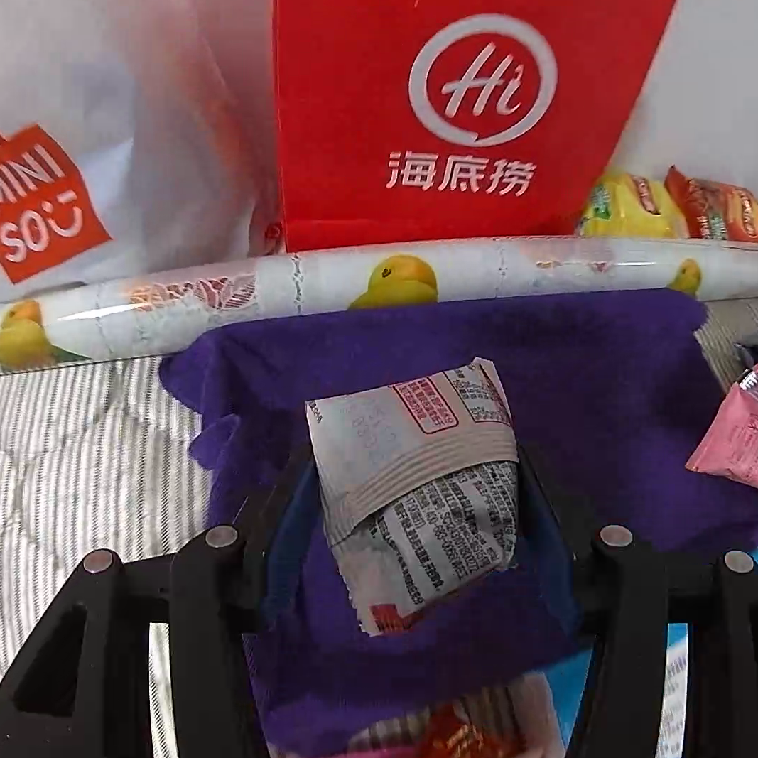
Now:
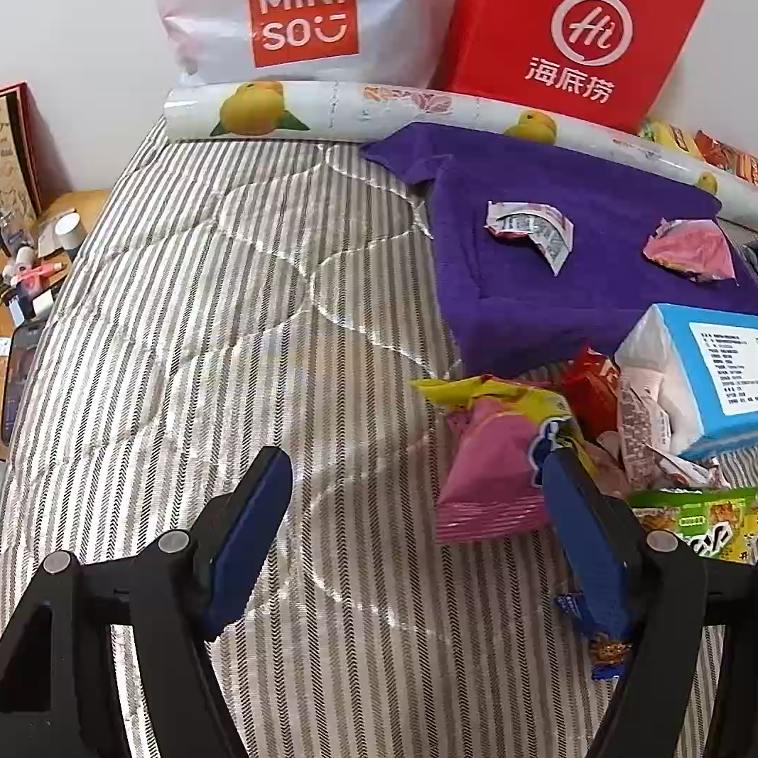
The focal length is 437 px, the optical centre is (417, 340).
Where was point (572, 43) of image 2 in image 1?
[453, 117]
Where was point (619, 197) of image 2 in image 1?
[552, 346]
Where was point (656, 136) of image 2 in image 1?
[612, 207]
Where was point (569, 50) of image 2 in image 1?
[449, 129]
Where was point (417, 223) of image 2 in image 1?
hidden
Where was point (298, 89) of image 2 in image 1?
[58, 312]
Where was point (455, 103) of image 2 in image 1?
[262, 282]
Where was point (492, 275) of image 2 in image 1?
[322, 597]
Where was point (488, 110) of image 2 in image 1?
[316, 279]
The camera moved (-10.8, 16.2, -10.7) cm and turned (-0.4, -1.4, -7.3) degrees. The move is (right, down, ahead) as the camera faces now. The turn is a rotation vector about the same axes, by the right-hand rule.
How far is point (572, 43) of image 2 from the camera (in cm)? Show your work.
Same point in image 1: (453, 117)
Lens distortion: too large to triangulate
Estimated depth ≈ 33.0 cm
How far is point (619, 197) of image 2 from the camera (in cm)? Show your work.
Same point in image 1: (552, 346)
Lens distortion: too large to triangulate
Estimated depth ≈ 39.7 cm
